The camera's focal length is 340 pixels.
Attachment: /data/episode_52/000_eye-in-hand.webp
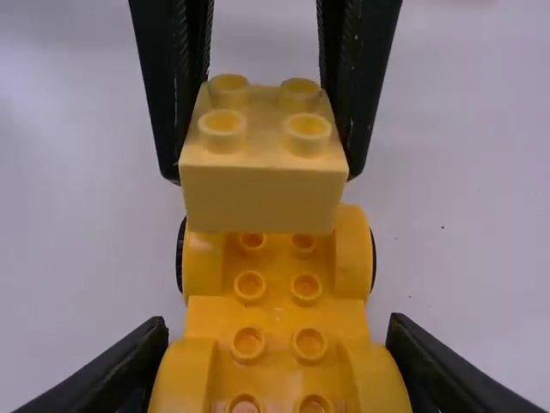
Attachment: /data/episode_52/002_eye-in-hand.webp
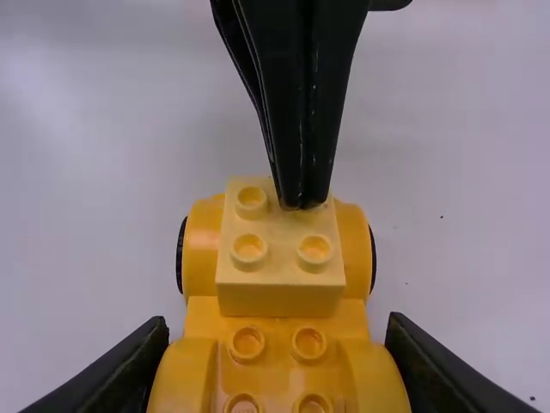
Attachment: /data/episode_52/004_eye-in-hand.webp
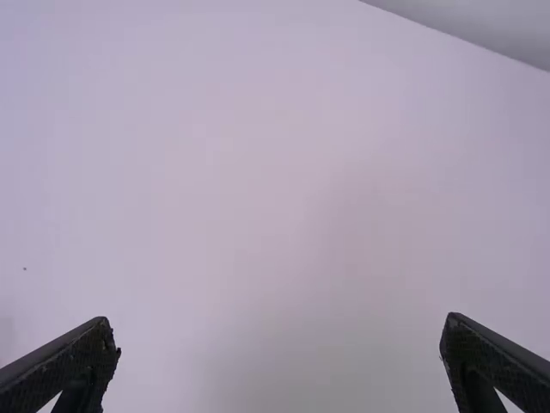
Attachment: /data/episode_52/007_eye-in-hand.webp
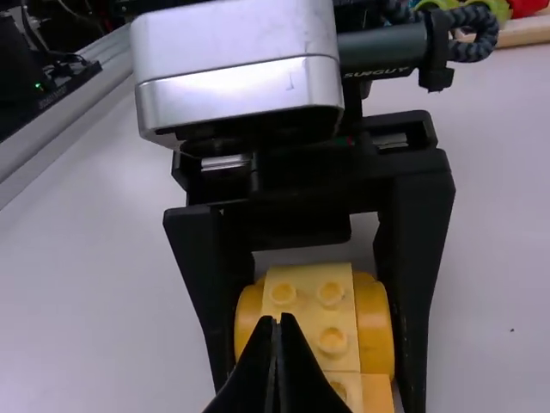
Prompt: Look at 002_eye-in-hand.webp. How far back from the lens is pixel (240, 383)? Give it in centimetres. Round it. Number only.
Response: 8

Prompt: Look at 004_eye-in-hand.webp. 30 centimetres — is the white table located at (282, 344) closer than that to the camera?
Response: Yes

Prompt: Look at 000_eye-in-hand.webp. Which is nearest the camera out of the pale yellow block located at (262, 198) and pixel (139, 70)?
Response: pale yellow block located at (262, 198)

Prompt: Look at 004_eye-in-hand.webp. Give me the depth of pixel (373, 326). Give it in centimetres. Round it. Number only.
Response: 20

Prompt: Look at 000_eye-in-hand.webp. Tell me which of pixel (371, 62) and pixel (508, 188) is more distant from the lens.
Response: pixel (508, 188)

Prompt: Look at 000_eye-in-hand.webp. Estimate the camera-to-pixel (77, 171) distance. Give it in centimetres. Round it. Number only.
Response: 16

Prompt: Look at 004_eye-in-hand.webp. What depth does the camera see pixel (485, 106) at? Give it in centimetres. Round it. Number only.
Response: 26

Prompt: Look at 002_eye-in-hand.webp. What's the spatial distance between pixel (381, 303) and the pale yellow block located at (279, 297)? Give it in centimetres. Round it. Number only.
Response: 5

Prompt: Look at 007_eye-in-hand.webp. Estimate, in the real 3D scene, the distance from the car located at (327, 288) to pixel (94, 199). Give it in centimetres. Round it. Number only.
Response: 22

